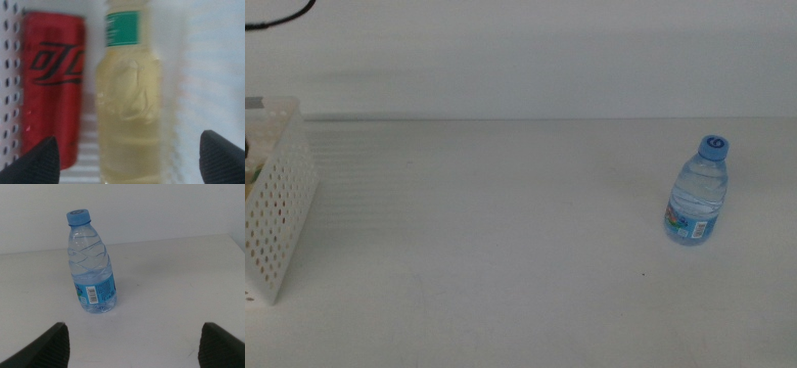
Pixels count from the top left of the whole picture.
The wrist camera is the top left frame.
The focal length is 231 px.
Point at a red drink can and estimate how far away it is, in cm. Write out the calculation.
Position in the image: (52, 87)
Opposite edges: (23, 88), (81, 92)
Size in the image = √((81 - 23)² + (92 - 88)²) = 58 px
True size ≈ 5.2 cm
Distance from the camera = focal length · true size / size in the image = 231 · 5.2 / 58 = 20.7 cm
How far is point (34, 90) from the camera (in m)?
0.21
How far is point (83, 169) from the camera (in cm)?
25.8
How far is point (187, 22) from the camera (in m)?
0.26
